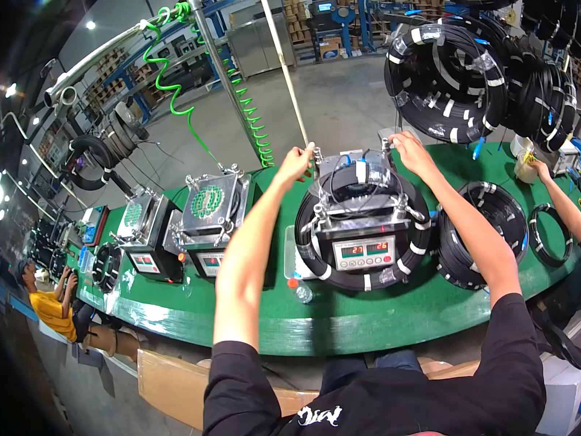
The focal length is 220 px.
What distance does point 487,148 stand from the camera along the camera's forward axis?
0.686m

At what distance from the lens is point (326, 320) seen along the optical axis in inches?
23.77

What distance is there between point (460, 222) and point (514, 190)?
0.636 meters

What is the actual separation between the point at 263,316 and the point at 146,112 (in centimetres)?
691.2

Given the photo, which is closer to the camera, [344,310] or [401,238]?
[401,238]

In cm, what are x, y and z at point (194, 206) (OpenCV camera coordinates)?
(-27.7, -2.9, 59.7)

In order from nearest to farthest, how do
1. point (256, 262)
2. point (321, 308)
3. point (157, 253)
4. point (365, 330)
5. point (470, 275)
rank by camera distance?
point (256, 262)
point (470, 275)
point (365, 330)
point (321, 308)
point (157, 253)

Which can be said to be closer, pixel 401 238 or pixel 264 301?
pixel 401 238

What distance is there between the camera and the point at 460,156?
68.7cm

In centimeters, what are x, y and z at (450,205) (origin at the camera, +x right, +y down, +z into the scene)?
(30.3, -1.9, 34.5)

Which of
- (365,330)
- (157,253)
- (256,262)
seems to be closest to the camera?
(256,262)

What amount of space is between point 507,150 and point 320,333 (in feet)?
3.783

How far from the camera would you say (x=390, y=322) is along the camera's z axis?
540 mm

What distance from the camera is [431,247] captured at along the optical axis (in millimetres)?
569

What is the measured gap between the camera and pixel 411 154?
0.422 m

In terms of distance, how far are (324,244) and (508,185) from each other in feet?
2.671

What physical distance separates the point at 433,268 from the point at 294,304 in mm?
437

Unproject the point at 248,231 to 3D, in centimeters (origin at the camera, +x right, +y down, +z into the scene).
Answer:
(-7.1, 2.3, 36.8)

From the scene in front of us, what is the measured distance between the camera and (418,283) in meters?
0.556

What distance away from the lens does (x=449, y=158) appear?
0.706m

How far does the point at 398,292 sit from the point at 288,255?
35.4 centimetres

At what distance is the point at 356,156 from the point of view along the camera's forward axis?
1.716ft
